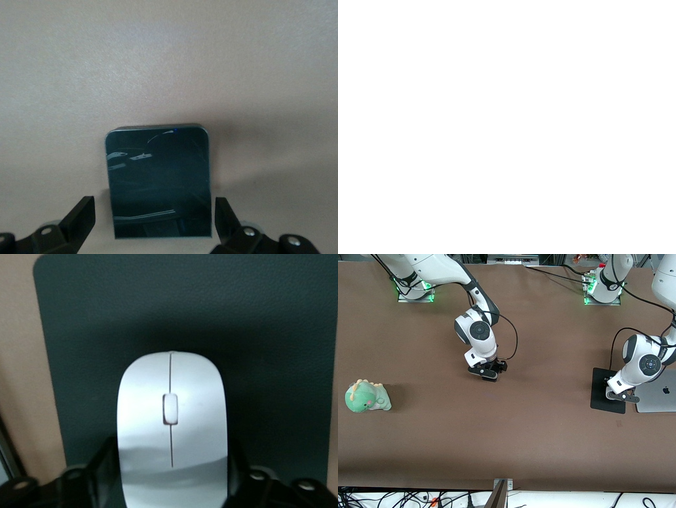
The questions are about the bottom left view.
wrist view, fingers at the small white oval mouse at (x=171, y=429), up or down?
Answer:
Go up to aim at the small white oval mouse at (x=171, y=429).
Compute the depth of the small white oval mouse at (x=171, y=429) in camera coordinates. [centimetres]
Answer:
12.5 centimetres from the camera.
